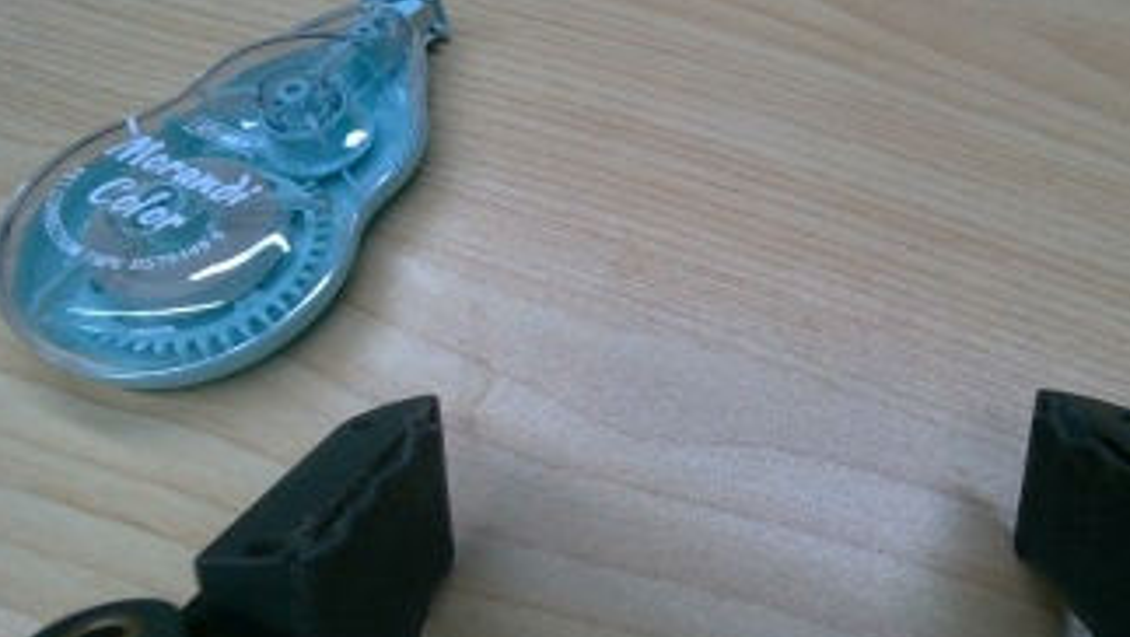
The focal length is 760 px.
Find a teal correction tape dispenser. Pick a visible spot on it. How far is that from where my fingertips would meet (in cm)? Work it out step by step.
Where the fingertips would meet: at (727, 425), depth: about 11.2 cm
Teal correction tape dispenser: at (176, 239), depth: about 11.3 cm
Ahead = object depth - fingertip depth = 11.3 - 11.2 = 0.1 cm
Right of the fingertips: about -8.2 cm
Down from the fingertips: about -2.8 cm
Total distance = sqrt(ahead^2 + right^2 + down^2) = sqrt(0.1^2 + (-8.2)^2 + (-2.8)^2) = 8.7 cm
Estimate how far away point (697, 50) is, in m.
0.154
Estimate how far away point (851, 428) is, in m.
0.113
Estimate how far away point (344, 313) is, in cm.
12.4
